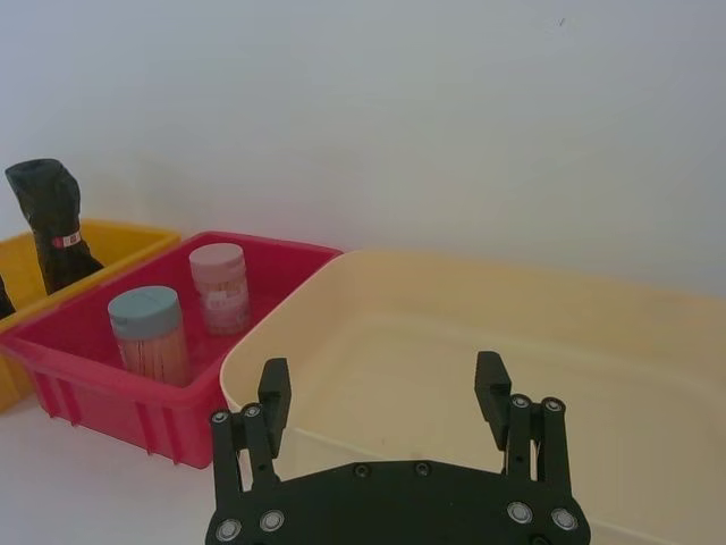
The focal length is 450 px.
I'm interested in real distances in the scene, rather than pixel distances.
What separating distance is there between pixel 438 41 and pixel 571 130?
135 mm

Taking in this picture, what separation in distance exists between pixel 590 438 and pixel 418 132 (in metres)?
0.29

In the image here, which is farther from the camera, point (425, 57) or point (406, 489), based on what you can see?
point (425, 57)

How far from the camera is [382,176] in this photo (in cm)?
43.9

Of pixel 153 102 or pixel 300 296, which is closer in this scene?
pixel 300 296

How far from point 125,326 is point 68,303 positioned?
0.08 m

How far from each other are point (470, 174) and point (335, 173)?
133mm

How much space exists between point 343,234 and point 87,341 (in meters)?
0.26

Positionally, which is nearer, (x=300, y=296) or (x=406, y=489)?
(x=406, y=489)

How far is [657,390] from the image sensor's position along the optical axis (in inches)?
14.13

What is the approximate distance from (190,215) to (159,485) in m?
0.32

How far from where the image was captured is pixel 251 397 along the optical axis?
0.940ft

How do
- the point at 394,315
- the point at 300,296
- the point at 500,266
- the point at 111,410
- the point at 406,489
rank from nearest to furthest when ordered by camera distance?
the point at 406,489, the point at 111,410, the point at 300,296, the point at 500,266, the point at 394,315

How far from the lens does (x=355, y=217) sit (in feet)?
1.52

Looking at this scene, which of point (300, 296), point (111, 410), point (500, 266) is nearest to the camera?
point (111, 410)

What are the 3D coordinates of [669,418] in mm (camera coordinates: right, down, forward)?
(230, 110, 333)

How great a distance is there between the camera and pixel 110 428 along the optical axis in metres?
0.32

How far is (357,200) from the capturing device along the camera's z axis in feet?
1.50

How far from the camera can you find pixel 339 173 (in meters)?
0.45

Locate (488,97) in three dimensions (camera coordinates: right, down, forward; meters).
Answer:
(0.106, -0.151, 0.383)

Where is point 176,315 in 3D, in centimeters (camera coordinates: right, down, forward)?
(-14.5, 3.3, 34.1)

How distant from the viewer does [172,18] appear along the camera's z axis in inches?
16.89

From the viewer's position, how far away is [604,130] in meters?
0.37
